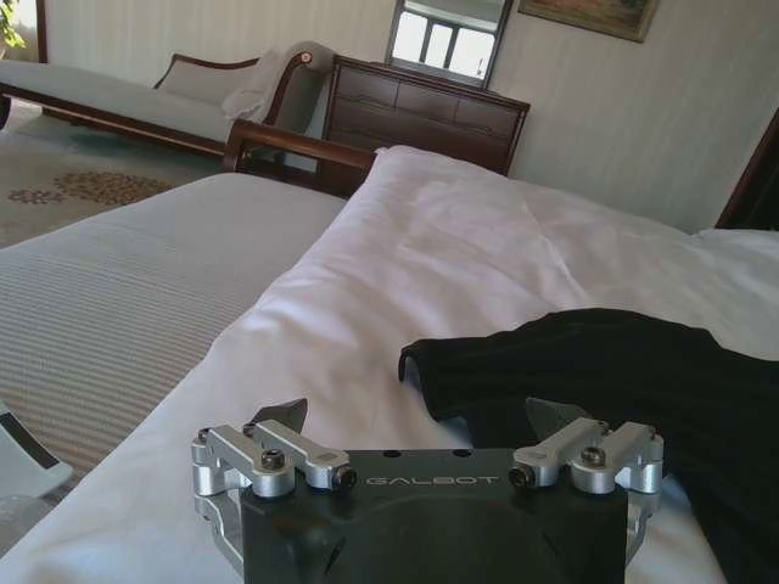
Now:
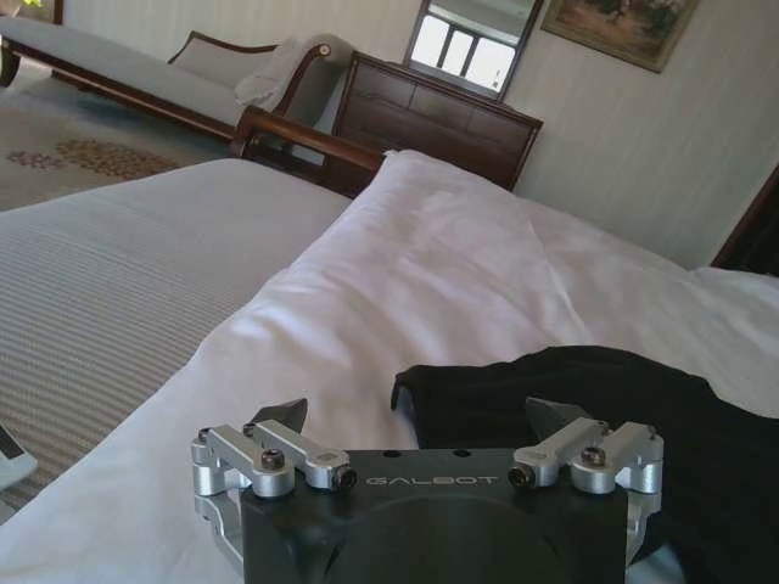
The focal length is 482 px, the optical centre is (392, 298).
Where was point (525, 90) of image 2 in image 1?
[509, 75]
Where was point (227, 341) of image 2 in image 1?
[238, 335]
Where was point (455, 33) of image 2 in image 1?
[434, 26]
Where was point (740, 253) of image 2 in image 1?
[744, 213]
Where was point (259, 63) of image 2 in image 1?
[243, 78]
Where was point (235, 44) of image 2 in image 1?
[217, 62]
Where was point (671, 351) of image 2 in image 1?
[672, 308]
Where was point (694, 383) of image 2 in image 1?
[696, 335]
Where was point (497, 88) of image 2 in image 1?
[481, 76]
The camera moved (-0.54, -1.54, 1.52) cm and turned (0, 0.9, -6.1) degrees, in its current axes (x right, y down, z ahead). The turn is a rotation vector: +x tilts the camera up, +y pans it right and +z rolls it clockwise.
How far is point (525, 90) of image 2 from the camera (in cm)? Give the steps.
Match in image 1: (509, 75)
Lens distortion: small
With the camera's turn undone = (509, 75) rotated by (0, -0.9, 6.1) degrees = (524, 89)
Disparity in x = 524 − 525 = -1 px, too small to triangulate
Depth ≈ 312.2 cm
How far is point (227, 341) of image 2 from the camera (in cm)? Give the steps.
Match in image 1: (238, 335)
Lens distortion: small
With the camera's turn undone = (238, 335) rotated by (0, -0.9, 6.1) degrees = (227, 318)
Disparity in y = 318 − 341 = -23 px
Pixels from centre = 318 − 298 = 20 px
Depth = (focal length × move down − pixels from centre × move ahead) / disparity = (482 × (-1.54) − 20 × 1.52) / (-23) = (-742.28 − 30.4) / (-23) = -772.68 / (-23) = 33.6 cm
